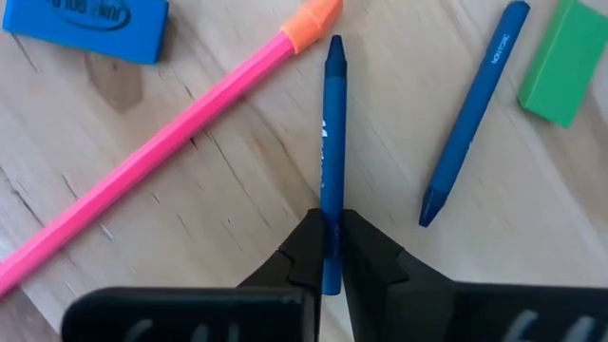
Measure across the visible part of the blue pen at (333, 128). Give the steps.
Actual span ~ 7.9 cm
Endpoints: (329, 295), (336, 35)
Span in pixels = sqrt((336 - 329)**2 + (295 - 35)**2) = 260 px
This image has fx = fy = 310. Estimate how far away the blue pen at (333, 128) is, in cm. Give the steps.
Depth = focal length * actual span / span in pixels = 310 * 7.9 / 260 = 9.4 cm
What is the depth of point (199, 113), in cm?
8.8
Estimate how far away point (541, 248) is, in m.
0.11
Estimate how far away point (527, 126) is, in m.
0.10
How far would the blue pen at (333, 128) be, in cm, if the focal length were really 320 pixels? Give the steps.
Depth = focal length * actual span / span in pixels = 320 * 7.9 / 260 = 9.7 cm
